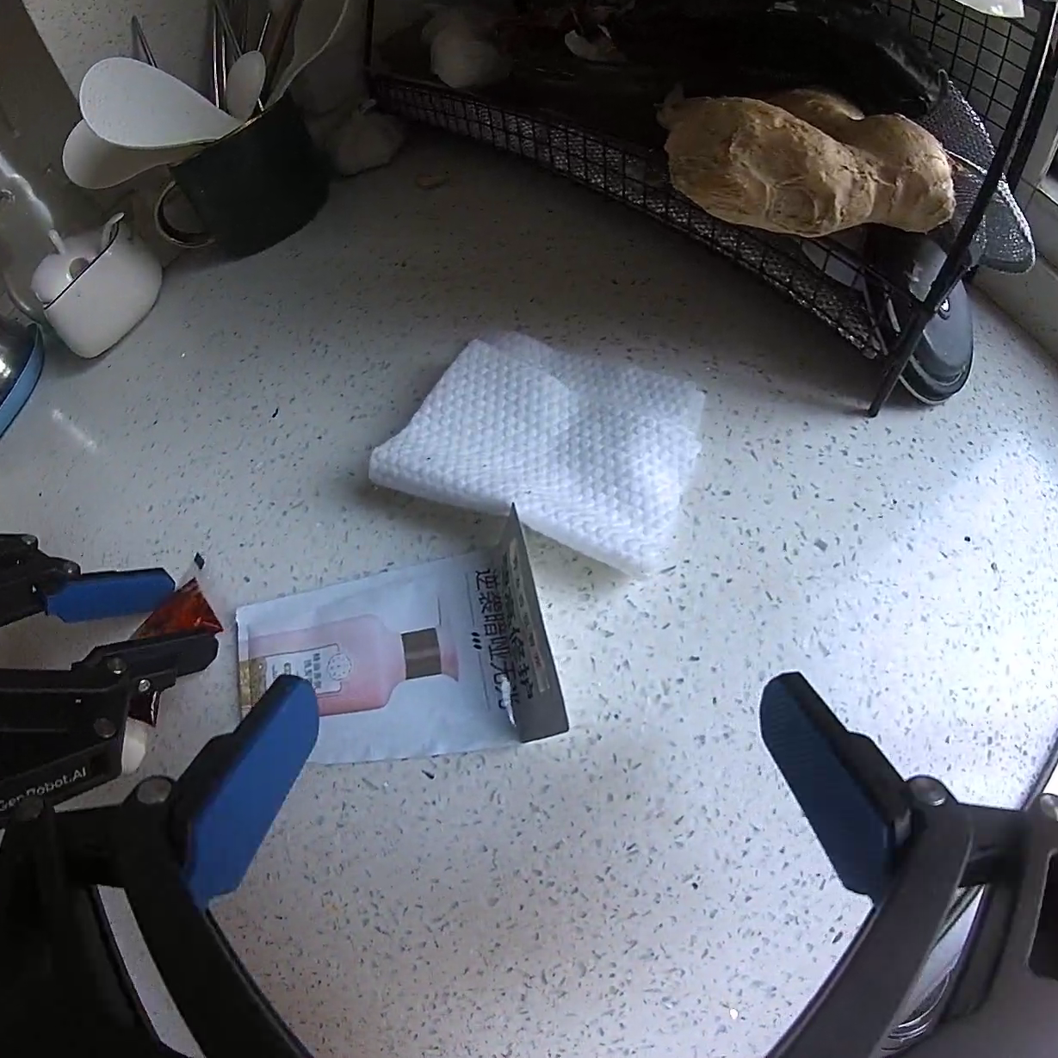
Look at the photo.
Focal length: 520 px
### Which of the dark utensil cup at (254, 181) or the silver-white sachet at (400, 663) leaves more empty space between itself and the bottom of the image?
the dark utensil cup

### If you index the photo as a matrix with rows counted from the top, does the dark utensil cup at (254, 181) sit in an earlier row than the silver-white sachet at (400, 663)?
yes

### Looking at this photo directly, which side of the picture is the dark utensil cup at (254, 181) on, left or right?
left

